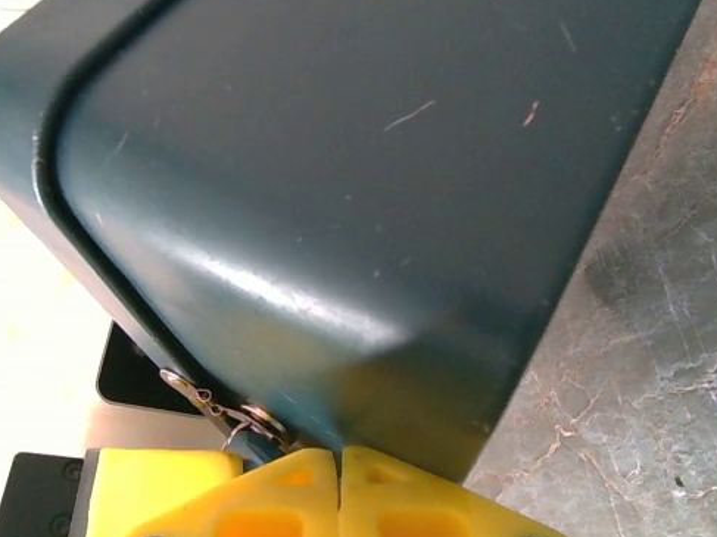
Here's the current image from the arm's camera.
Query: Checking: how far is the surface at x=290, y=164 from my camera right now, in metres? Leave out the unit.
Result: 0.063
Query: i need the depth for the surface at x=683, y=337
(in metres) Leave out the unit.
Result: 0.182
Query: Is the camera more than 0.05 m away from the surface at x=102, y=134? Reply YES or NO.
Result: YES.
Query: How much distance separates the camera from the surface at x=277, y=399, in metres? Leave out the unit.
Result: 0.097
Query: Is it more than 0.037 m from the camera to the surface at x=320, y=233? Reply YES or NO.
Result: YES.
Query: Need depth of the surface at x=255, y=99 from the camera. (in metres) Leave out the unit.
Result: 0.067
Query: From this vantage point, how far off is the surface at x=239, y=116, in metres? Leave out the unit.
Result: 0.066
